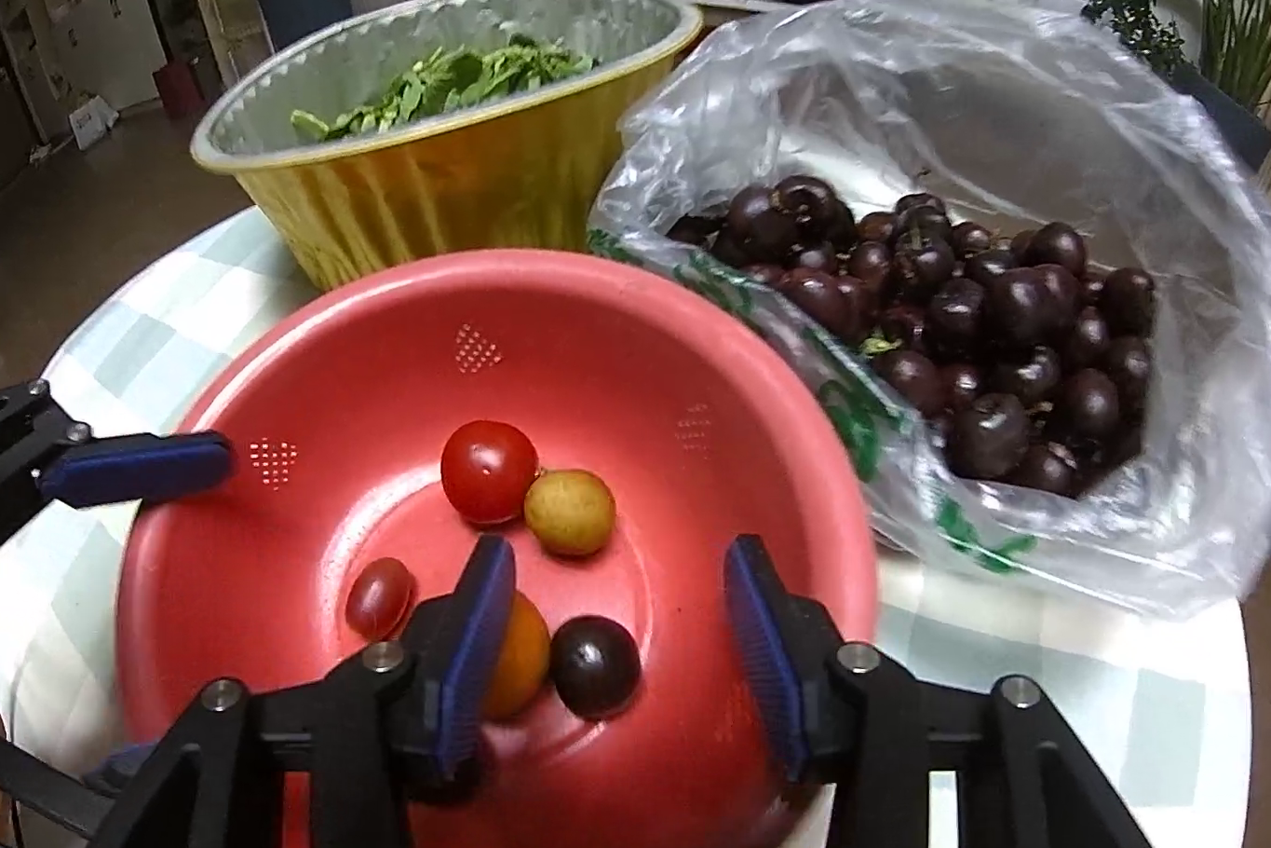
Query: With the gripper opened to 49 millimeters, will the yellow-green round fruit @ (566,508) fit between the fingers? Yes or no?
Result: yes
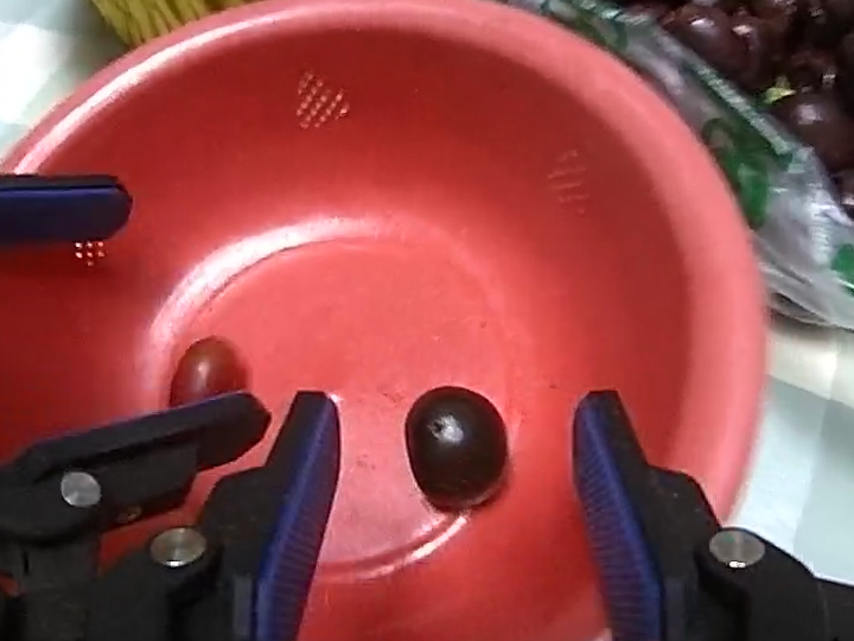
Query: With the gripper opened to 40 millimeters, will the dark round cherry @ (453,429) fit between the fingers? Yes or no?
Result: yes
